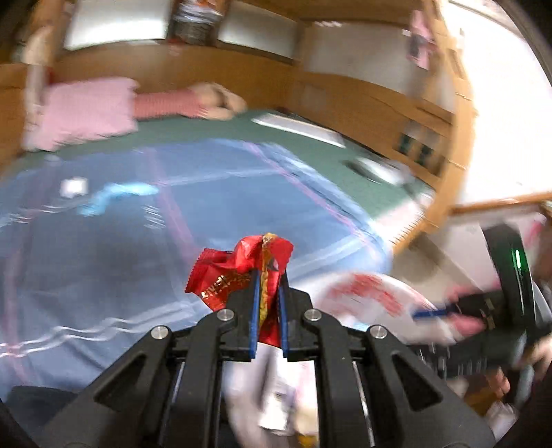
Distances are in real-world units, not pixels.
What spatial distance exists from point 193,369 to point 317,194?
0.53 m

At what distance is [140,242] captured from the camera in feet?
0.97

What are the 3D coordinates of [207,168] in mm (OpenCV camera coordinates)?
(-159, -144, 538)

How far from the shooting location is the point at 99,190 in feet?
1.21

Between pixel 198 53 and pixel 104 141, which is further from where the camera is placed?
pixel 198 53

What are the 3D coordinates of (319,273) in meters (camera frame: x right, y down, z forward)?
(0.084, 0.084, 0.330)

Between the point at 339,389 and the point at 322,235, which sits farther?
the point at 322,235

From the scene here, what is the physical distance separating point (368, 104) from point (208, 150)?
3.683 feet

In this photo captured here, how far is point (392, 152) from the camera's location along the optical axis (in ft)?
3.60

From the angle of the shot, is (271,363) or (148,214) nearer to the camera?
(271,363)

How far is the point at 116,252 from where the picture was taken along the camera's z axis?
0.869 ft

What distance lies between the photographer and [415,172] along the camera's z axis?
1.01m

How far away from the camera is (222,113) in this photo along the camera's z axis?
40.87 inches

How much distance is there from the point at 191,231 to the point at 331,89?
5.038 ft

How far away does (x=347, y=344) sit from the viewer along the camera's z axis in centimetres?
5.9

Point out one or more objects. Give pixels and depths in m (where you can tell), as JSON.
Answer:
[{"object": "bed", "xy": [214, 214], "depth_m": 0.391}, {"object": "pale blue scrap", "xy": [117, 196], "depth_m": 0.368}, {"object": "crumpled red wrapper", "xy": [241, 269], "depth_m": 0.117}, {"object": "white scrap", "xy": [73, 187]}]

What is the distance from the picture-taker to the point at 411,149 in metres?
0.99

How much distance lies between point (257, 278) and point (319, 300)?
0.18 metres
